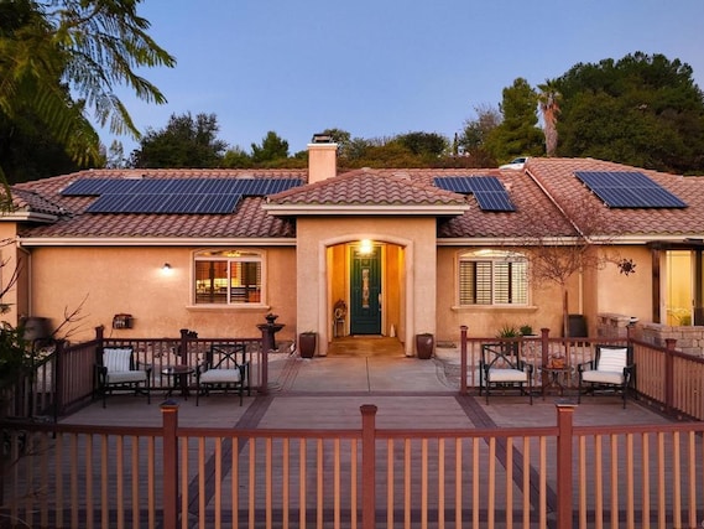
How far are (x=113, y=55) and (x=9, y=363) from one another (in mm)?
3483

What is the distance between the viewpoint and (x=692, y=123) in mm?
39128

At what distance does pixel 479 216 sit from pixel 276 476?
39.1 ft

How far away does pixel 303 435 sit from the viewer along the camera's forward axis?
4813 mm

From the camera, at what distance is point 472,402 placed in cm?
1039

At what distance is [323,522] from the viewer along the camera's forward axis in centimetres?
563

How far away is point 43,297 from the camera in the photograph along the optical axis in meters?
16.4

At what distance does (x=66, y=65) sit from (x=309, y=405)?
25.4 feet

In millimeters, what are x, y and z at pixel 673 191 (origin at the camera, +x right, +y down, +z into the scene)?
(9553, -2168, 18789)

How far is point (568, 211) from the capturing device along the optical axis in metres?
16.5

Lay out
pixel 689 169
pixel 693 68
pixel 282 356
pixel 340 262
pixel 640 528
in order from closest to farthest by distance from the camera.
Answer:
pixel 640 528, pixel 282 356, pixel 340 262, pixel 689 169, pixel 693 68

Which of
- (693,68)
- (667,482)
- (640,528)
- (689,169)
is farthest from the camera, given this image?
(693,68)

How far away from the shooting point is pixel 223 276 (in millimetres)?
16736

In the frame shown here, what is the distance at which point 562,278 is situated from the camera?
14.6 metres

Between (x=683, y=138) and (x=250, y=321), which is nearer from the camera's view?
(x=250, y=321)

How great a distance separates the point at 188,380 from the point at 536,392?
6235mm

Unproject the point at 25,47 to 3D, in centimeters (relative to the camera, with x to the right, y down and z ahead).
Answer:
(-154, -102, 296)

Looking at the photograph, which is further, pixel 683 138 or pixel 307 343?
pixel 683 138

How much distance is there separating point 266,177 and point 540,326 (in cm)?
1000

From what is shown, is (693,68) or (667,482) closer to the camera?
(667,482)

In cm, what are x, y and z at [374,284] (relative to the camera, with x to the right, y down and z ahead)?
(65, 58, 1843)

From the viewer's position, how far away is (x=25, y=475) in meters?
6.82

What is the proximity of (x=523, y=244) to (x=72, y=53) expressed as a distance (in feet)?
45.8
